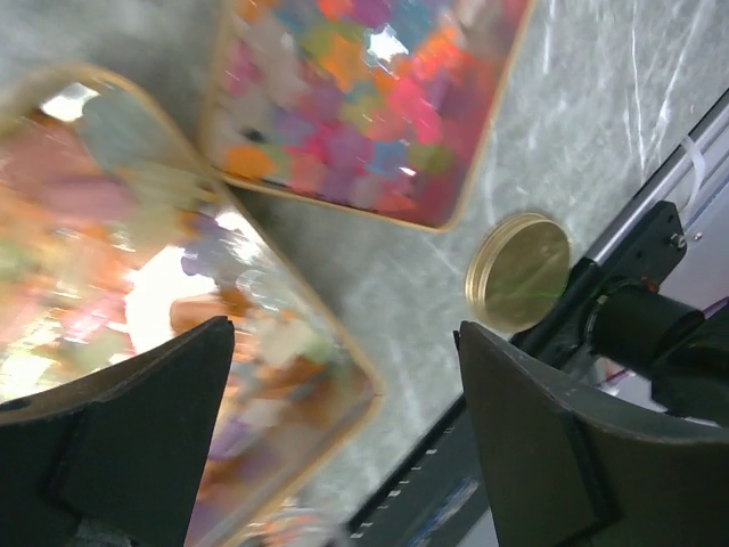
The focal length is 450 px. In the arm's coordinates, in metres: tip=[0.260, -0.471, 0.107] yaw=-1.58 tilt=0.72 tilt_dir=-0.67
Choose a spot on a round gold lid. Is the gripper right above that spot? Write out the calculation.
Round gold lid: pixel (519, 267)
Going straight down, the gripper lands at: (270, 262)
Gap right in the image ~ 0.167 m
Gap up in the image ~ -0.024 m
Image right, in the arm's axes = (cos(yaw), sin(yaw)) = (cos(-1.58), sin(-1.58)) = (-0.009, -1.000)
Image up, in the arm's axes = (-sin(yaw), cos(yaw)) = (1.000, -0.009)
Move = gap right * image right + gap up * image up = 0.167 * (-0.009, -1.000) + (-0.024) * (1.000, -0.009) = (-0.026, -0.167) m
New position = tip + move = (0.260, -0.471) + (-0.026, -0.167) = (0.234, -0.638) m
Distance to move = sqrt((-0.026)**2 + (-0.167)**2) = 0.169 m
Lined up (within 0.02 m)? 0.169 >= 0.02, so no
